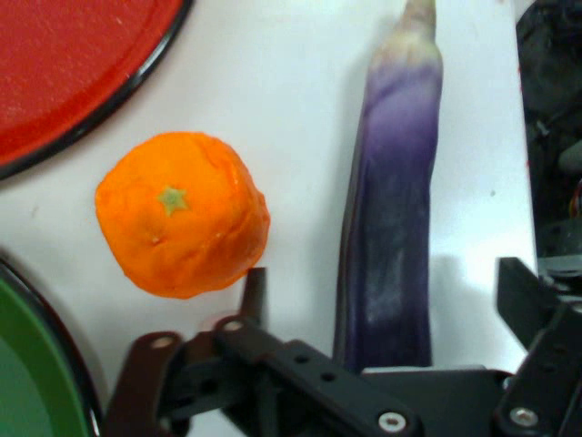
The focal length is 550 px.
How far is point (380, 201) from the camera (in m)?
0.22
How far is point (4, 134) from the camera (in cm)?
23.3
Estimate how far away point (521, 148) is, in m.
0.24
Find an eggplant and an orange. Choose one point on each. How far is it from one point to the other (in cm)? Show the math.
Eggplant: pixel (390, 228), depth: about 21.4 cm
Orange: pixel (181, 215), depth: about 18.9 cm
Gap across the image: about 7.7 cm
Depth gap = 21.4 - 18.9 = 2.5 cm
Total distance = sqrt(gap across the image^2 + depth gap^2) = sqrt(7.7^2 + 2.5^2) = 8.1 cm
